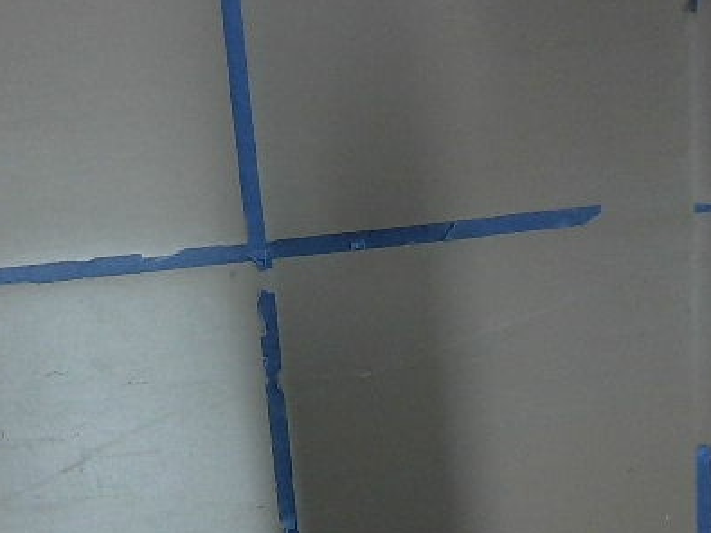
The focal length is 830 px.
- Give me the range from the camera to the point at 13,424.
- about 17.3 in
- Give me the range from the camera to the point at 333,249.
- about 17.8 in
- Give me the range from the camera to the point at 407,157.
- about 17.8 in
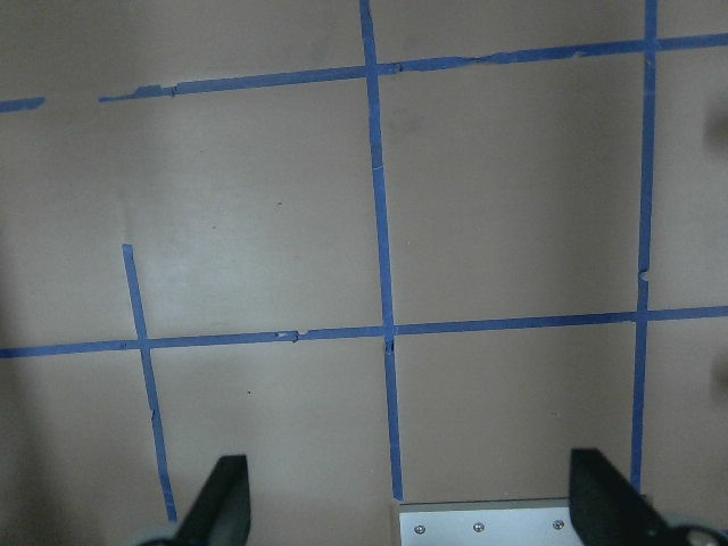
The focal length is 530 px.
- Give me the range from the camera to the point at 178,154.
- about 19.2 in
- Give me the range from the camera to the point at 416,247.
- about 19.5 in
- Give me the range from the camera to the point at 330,142.
- about 18.8 in
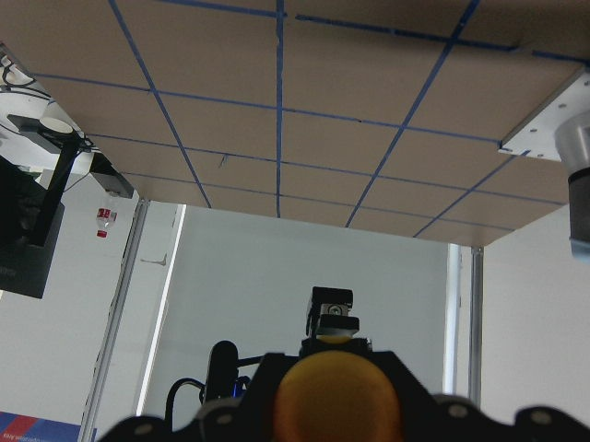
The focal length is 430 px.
- Give me the range from the camera to the point at 349,40.
- about 24.1 in
- Give me the range from the camera to the point at 411,329.
- about 93.2 in
- Give me the range from the camera to the point at 206,296.
- about 94.5 in
